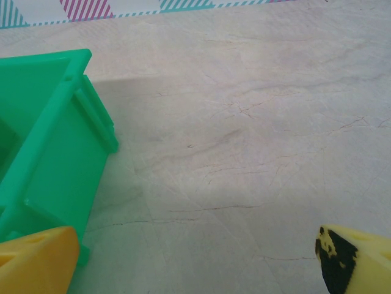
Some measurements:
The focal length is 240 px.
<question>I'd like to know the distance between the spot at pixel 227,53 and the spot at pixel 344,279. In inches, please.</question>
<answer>10.0 inches.</answer>
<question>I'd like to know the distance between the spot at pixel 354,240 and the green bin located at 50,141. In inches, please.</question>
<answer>5.5 inches.</answer>
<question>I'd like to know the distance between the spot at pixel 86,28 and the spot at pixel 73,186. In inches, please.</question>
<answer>12.7 inches.</answer>
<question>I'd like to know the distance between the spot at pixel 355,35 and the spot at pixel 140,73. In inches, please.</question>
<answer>9.8 inches.</answer>
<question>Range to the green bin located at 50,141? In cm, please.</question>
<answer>12.5 centimetres.</answer>
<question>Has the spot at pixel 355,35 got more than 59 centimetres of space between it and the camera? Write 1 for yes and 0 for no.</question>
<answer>0</answer>
